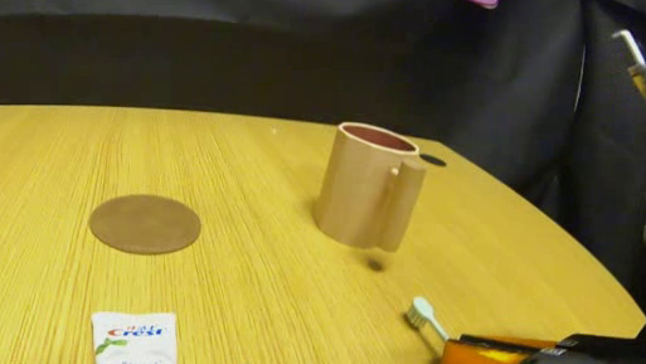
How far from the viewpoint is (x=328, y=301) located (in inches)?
10.64

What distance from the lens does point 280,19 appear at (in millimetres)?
610

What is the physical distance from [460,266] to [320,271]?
16.1 centimetres

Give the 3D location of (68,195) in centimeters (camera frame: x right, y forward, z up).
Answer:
(-21.8, 29.8, -1.1)

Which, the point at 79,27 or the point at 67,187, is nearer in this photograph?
the point at 67,187

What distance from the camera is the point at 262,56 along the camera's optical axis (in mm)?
629

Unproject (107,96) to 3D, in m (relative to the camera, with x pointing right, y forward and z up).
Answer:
(-0.324, 0.554, 0.162)

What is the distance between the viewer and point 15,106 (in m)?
0.487

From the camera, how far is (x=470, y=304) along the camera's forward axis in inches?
12.66

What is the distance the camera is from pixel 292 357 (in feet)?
0.698

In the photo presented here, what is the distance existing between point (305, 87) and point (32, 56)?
45.2 centimetres

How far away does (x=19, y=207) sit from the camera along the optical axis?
0.259 metres

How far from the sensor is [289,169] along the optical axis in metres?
0.482

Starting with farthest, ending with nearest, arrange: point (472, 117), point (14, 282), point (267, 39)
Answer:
point (472, 117), point (267, 39), point (14, 282)

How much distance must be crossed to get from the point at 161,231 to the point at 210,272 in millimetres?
61

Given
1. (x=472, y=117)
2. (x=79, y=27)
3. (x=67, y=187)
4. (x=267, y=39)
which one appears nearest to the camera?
(x=67, y=187)

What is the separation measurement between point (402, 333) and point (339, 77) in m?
0.545

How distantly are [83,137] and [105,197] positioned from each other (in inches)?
6.84

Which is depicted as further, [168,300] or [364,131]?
[364,131]

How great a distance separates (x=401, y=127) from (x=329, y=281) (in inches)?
22.76

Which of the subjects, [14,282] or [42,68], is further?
[42,68]

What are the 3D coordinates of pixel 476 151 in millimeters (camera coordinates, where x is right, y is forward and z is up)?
(368, 891, 83)

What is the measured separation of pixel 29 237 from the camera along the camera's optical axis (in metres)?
0.229
